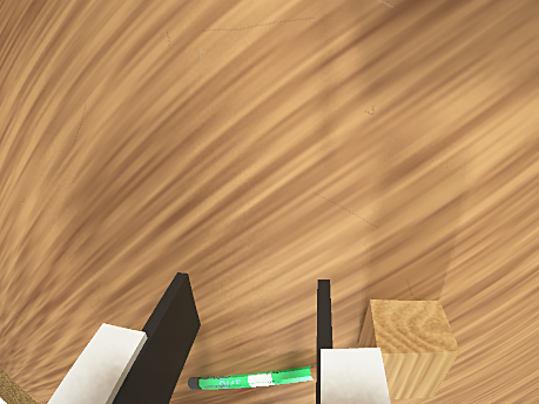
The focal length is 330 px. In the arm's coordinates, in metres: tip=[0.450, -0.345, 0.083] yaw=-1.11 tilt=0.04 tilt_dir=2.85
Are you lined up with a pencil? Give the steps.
Pencil: at (253, 378)
Where the gripper would land: (266, 260)
Offset right in the image ≈ -0.014 m
Offset up in the image ≈ -0.077 m
Image right, in the arm's axes = (cos(yaw), sin(yaw)) = (cos(-1.11), sin(-1.11)) = (0.445, -0.896)
Image up, in the arm's axes = (-sin(yaw), cos(yaw)) = (0.896, 0.445)
Move = offset right × image right + offset up × image up = -0.014 × (0.445, -0.896) + (-0.077) × (0.896, 0.445) = (-0.075, -0.022) m
Target = tip + move = (0.450, -0.345) + (-0.075, -0.022) = (0.375, -0.367) m
Length of the move = √((-0.075)² + (-0.022)²) = 0.078 m
Lined up (within 0.02 m)? 0.078 ≥ 0.02, so no
